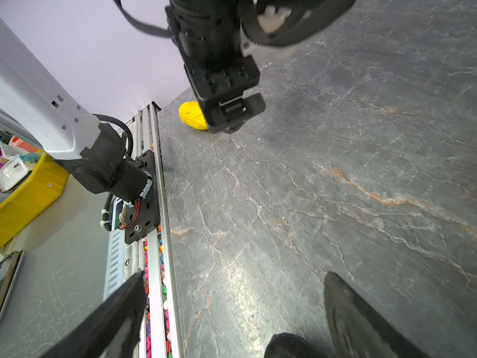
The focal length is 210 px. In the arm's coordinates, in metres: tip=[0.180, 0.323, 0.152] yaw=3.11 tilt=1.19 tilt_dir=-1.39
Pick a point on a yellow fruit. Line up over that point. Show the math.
Yellow fruit: pixel (190, 113)
Going straight down, the gripper lands at: (304, 312)
Gap right in the image ≈ -0.142 m
Gap up in the image ≈ 0.307 m
Image right, in the arm's axes = (cos(yaw), sin(yaw)) = (cos(3.11), sin(3.11)) = (-1.000, 0.032)
Image up, in the arm's axes = (-sin(yaw), cos(yaw)) = (-0.032, -1.000)
Move = gap right × image right + gap up × image up = -0.142 × (-1.000, 0.032) + 0.307 × (-0.032, -1.000) = (0.132, -0.312) m
Target = tip + move = (0.180, 0.323) + (0.132, -0.312) = (0.312, 0.011) m
Distance to move = √(0.132² + (-0.312)²) = 0.339 m
Already lined up (within 0.02 m)? 0.339 ≥ 0.02, so no
